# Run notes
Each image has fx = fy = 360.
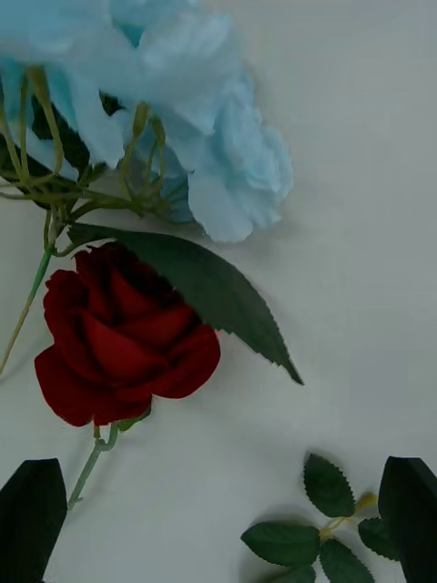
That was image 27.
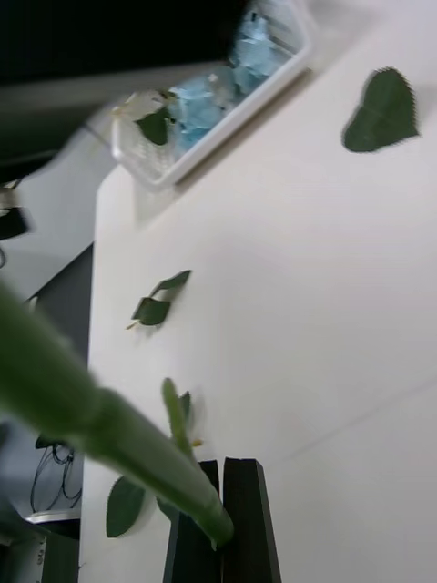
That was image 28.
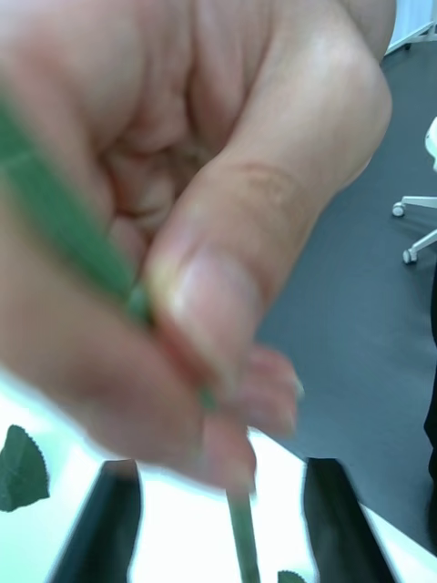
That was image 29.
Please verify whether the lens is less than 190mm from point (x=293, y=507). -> nope
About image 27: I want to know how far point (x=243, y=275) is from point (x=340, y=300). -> About 51mm apart.
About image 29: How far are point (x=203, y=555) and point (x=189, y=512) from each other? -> Roughly 39mm in a straight line.
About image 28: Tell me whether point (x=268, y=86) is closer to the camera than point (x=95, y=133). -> yep
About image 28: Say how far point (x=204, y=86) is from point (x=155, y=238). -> It comes to 288mm.
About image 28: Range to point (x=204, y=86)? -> About 639mm from the camera.
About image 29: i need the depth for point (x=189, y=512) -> Estimated at 348mm.
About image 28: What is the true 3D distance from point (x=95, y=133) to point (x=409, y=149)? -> The distance is about 2183mm.
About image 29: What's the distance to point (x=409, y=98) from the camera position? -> It's about 2848mm away.
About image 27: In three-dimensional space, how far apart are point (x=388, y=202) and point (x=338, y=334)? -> About 69mm.
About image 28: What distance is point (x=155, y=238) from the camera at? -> Point (x=155, y=238) sits about 628mm away.
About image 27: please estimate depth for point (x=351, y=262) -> I'd say 174mm.
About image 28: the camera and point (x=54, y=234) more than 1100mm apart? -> yep
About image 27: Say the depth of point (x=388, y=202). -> Its depth is about 161mm.
